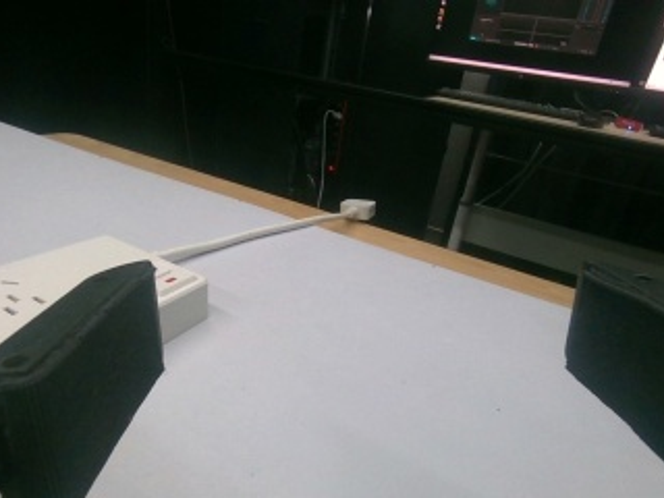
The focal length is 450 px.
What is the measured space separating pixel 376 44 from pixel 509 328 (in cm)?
207.8

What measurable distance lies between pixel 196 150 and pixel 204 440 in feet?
5.144

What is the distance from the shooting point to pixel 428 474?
0.608 feet

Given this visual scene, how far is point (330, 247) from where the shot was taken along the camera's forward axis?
38.4 centimetres

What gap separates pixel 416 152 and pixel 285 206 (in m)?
1.657

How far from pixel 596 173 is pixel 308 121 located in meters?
1.223

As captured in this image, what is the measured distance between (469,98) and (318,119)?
88.2 cm

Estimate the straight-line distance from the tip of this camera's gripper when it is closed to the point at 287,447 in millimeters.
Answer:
107

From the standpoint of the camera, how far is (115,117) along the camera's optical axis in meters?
1.339

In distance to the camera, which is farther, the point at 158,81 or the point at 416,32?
the point at 416,32

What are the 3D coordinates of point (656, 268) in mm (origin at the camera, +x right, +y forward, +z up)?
(1027, 1458, -62)

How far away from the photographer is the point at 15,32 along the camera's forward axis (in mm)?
976

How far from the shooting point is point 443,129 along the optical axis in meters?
1.976

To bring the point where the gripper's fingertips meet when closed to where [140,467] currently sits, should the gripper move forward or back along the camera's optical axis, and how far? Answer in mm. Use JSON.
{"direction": "forward", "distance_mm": 52}

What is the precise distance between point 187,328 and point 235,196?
0.981ft

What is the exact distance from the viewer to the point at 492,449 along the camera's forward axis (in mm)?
204

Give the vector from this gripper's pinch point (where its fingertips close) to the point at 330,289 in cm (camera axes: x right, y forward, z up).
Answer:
(-0.6, 20.5, -2.2)

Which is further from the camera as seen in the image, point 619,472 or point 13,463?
point 619,472

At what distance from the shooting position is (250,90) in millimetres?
1617

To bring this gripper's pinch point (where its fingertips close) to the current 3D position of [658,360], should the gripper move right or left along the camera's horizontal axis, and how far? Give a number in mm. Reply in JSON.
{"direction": "right", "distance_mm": 49}

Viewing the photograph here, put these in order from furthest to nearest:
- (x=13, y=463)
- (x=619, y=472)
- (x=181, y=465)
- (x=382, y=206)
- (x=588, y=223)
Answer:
(x=382, y=206), (x=588, y=223), (x=619, y=472), (x=181, y=465), (x=13, y=463)

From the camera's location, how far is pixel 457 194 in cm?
199.8

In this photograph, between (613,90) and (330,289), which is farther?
(613,90)

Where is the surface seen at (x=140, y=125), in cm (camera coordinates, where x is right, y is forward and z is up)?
(-63.1, 145.3, 40.6)

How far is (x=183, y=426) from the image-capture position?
185 millimetres

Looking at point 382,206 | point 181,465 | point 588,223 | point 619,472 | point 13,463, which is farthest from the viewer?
point 382,206

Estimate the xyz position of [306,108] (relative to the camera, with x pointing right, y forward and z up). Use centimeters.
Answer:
(-11.8, 201.1, 62.6)
